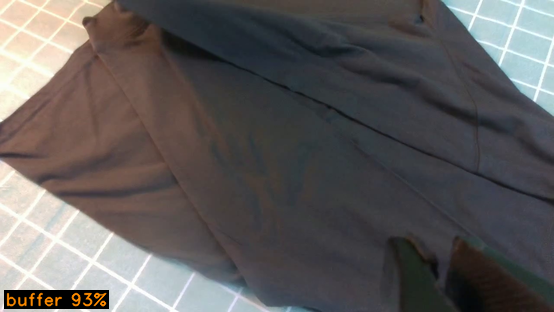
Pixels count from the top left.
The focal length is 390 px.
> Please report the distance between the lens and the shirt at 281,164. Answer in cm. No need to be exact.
44
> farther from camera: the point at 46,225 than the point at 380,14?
No
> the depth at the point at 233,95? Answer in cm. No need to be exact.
48
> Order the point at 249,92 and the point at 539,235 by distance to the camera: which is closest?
point at 539,235
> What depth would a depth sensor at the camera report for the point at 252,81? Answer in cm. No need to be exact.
49
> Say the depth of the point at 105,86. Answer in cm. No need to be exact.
50
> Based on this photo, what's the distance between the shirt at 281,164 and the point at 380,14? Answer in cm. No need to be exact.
25
